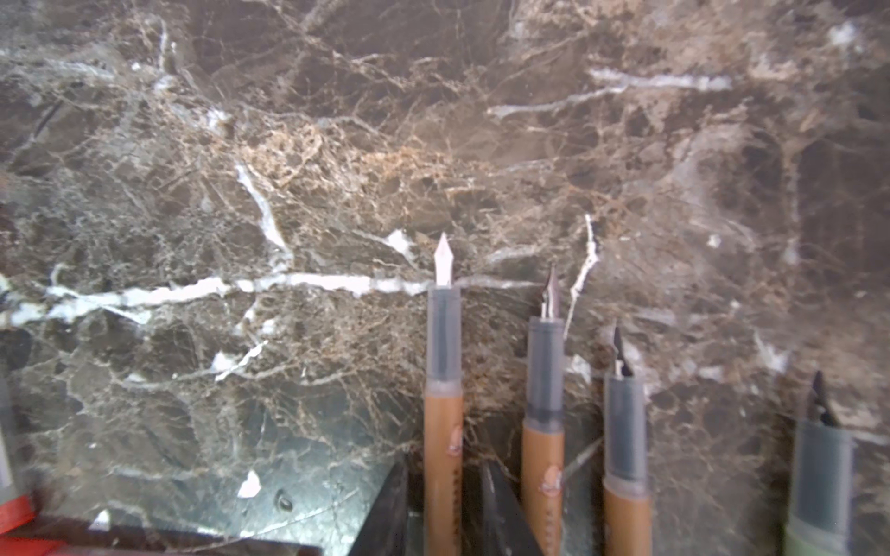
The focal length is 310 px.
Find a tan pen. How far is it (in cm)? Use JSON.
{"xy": [443, 424], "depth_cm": 9.2}
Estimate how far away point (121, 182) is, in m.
0.115
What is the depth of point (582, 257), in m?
0.104
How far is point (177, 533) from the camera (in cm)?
10.3
